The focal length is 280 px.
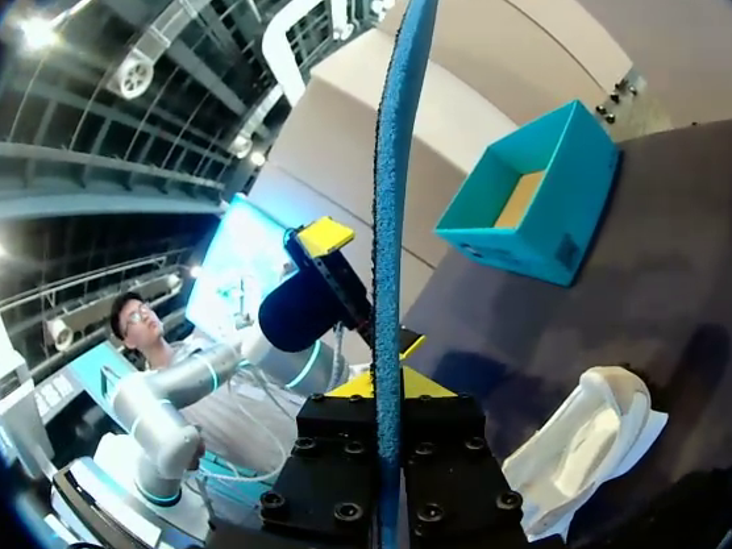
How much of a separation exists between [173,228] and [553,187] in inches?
290.20

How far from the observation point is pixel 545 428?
0.180m

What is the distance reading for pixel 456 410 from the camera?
0.247ft

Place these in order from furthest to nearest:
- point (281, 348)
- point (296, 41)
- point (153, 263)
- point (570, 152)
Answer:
point (153, 263) > point (296, 41) > point (570, 152) > point (281, 348)

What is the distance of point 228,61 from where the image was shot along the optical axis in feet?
12.696

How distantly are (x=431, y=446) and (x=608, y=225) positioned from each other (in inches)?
17.63

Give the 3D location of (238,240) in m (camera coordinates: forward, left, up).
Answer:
(1.665, 0.831, 0.215)

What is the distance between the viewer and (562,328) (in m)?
0.317

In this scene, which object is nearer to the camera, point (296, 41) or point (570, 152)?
point (570, 152)

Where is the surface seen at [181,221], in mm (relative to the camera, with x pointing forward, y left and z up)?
(5649, 4591, 1234)

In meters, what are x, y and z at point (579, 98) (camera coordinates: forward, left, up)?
(1.342, -1.635, 1.386)

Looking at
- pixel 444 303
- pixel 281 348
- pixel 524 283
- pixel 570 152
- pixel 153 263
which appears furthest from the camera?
pixel 153 263

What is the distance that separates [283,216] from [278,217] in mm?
43

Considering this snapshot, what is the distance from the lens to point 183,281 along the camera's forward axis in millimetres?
6372

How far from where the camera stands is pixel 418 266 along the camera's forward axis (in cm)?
202.9

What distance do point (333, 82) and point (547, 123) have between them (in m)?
1.443

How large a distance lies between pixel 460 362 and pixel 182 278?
778.5 cm

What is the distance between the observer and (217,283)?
5.726 feet

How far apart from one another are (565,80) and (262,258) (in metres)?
2.583

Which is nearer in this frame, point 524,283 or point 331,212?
point 524,283

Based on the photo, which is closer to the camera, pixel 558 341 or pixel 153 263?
pixel 558 341

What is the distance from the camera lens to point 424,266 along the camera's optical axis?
6.652 feet

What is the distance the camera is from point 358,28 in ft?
14.814
